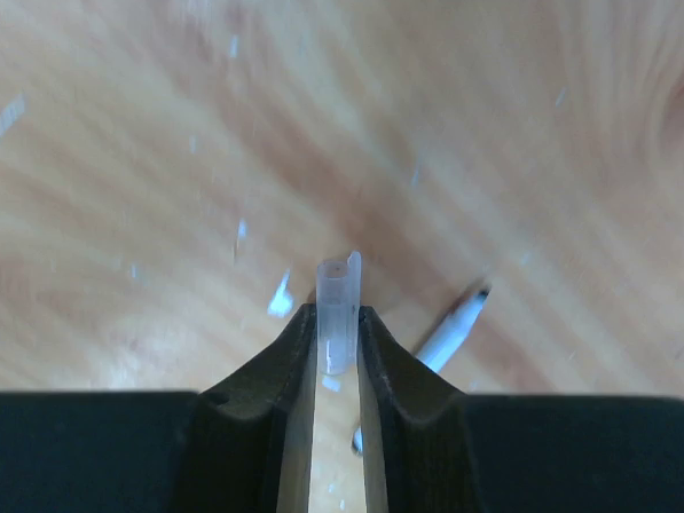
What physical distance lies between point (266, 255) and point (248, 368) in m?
0.05

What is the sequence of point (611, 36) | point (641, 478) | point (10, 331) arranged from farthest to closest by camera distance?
point (10, 331)
point (611, 36)
point (641, 478)

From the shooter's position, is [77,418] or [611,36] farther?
[611,36]

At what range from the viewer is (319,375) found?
0.17m

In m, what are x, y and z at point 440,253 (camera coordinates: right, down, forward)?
(0.031, -0.001, 0.140)

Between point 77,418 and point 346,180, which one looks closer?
point 77,418

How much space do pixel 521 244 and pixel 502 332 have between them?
0.04 m

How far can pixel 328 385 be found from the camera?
0.556 feet

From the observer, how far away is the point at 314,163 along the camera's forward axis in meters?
0.12

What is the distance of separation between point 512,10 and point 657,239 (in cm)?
8.5

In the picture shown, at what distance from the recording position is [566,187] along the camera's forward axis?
5.08 inches

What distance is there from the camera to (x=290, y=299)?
149mm

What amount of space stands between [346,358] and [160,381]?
0.07m

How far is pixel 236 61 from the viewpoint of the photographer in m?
0.11

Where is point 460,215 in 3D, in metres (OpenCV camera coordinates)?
(0.035, -0.012, 0.134)

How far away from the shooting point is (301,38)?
10.9cm

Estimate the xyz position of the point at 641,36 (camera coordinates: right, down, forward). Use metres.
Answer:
(0.074, -0.055, 0.109)

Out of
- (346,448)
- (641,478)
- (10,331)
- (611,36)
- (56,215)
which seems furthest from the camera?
(346,448)

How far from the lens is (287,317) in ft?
0.50

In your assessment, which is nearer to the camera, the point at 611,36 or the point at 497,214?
the point at 611,36

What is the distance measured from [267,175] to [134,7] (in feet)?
0.17

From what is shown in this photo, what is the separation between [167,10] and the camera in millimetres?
106

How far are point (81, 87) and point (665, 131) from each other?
157 millimetres
